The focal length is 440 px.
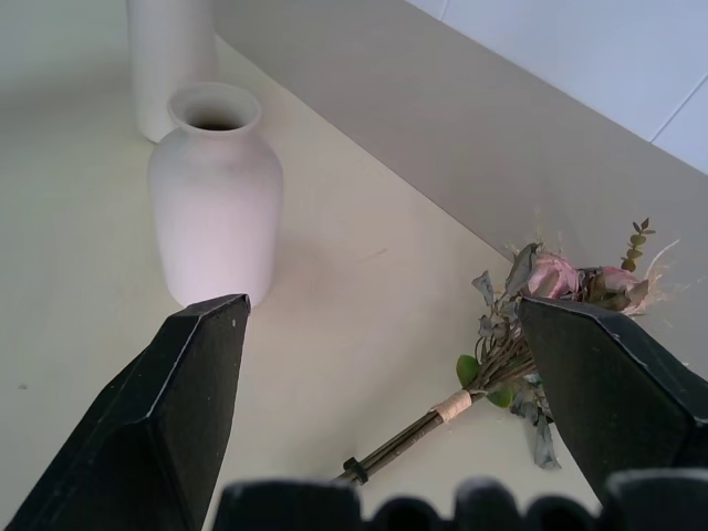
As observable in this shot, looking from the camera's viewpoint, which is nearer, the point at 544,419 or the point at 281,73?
the point at 544,419

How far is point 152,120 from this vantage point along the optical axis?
36.9 cm

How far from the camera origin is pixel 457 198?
0.45m

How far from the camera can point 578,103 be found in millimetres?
648

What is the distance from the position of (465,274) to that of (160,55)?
0.30 meters

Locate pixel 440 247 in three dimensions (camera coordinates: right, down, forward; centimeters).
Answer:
(8.3, -1.6, 40.1)

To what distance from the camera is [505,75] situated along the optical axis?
2.253 feet

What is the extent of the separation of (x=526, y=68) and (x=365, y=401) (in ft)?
2.00

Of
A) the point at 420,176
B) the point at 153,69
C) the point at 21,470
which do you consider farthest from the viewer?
the point at 420,176

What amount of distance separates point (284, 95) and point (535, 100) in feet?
1.28

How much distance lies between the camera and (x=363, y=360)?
0.31m

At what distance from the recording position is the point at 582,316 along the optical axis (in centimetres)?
7.9

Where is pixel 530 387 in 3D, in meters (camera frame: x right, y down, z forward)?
(0.123, 0.084, 0.297)

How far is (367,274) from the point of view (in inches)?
14.12

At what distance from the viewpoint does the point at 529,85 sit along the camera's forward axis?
26.86 inches

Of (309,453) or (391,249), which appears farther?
(391,249)

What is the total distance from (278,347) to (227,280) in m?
0.06

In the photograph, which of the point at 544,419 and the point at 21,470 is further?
the point at 544,419

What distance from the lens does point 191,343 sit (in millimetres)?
71

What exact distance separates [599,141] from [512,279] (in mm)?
432

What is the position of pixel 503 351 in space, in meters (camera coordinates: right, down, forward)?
(0.105, 0.059, 0.296)

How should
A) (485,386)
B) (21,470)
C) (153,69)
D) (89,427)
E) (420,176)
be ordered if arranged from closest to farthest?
(89,427) < (21,470) < (485,386) < (153,69) < (420,176)

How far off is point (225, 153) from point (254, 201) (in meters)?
0.03
